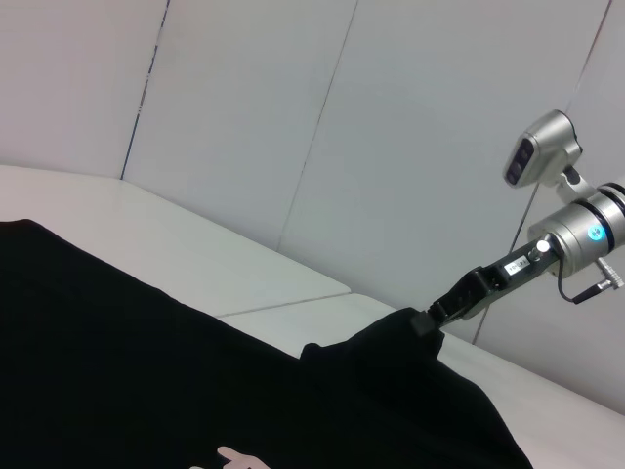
Guess how far the surface at [440, 234] is from the lens.
[1] 203.6 centimetres
[2] 91.8 centimetres
[3] 303.1 centimetres
[4] 136.7 centimetres

2

how far is it the surface at [521, 76] to the surface at [409, 405]
[1] 111.4 centimetres
[2] 54.3 centimetres

2

How far away does the surface at [552, 94] sit from the point where this was shot?
[1] 84.4 centimetres
[2] 39.6 centimetres
[3] 18.6 centimetres
[4] 179.9 centimetres

1

What's the camera depth reading for the surface at [390, 133]?
[1] 197.7 centimetres
[2] 95.1 centimetres
[3] 45.7 centimetres

2

Tell me if the surface at [521, 76] is beyond 40 centimetres from the camera.
[1] No
[2] Yes

2

Please identify which of the surface at [60, 258] and the surface at [409, 405] is nearest the camera.
[1] the surface at [409, 405]
[2] the surface at [60, 258]

1

